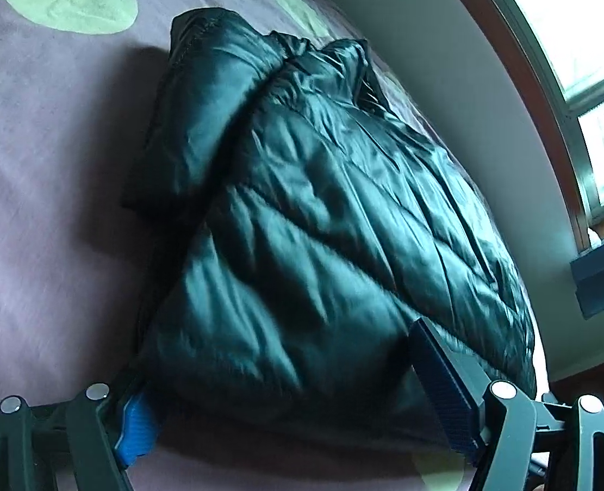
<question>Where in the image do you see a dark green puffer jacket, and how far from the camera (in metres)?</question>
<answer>(318, 222), 0.10 m</answer>
